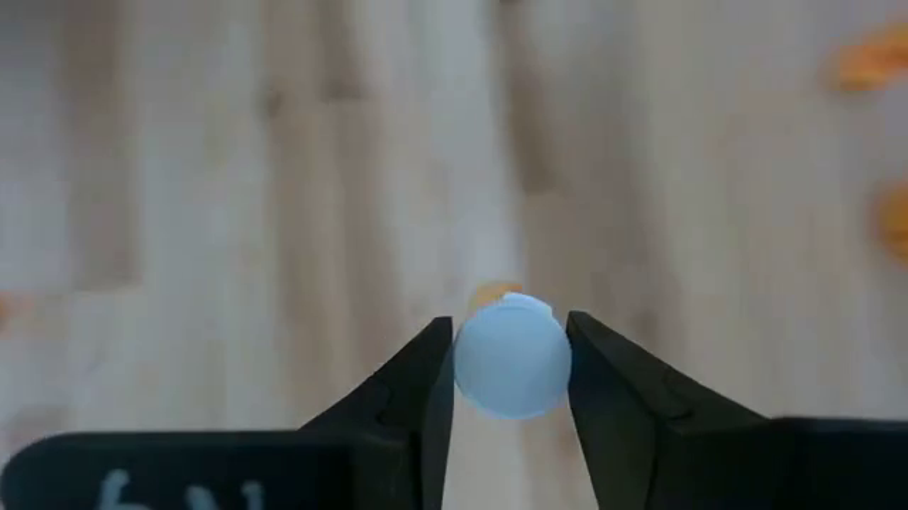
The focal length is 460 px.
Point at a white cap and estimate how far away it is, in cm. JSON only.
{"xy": [512, 346], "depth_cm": 9.8}
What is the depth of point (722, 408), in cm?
6.2
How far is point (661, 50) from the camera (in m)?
0.361
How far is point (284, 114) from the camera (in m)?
0.326
